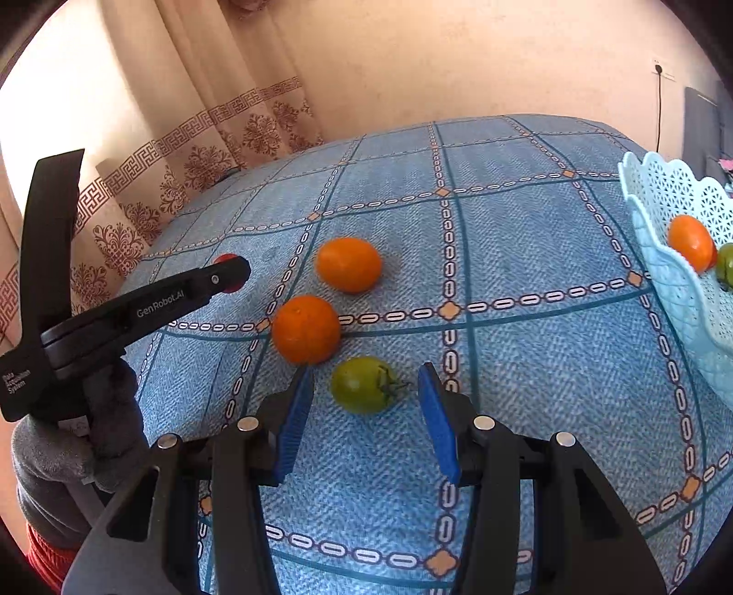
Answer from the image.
[request] Looking at the gripper camera image, is the green fruit at (365, 385) wider than 0.01 meters? Format: JSON
[reply] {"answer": true}
[request] camera frame: the location of the green fruit at (365, 385) relative to the round orange fruit at (306, 329), as left/right, up/down, forward/back distances? Give it in meters. Roughly is fine. Use signs: + is right and up and forward. Format: JSON
[reply] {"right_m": 0.03, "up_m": -0.02, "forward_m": -0.03}
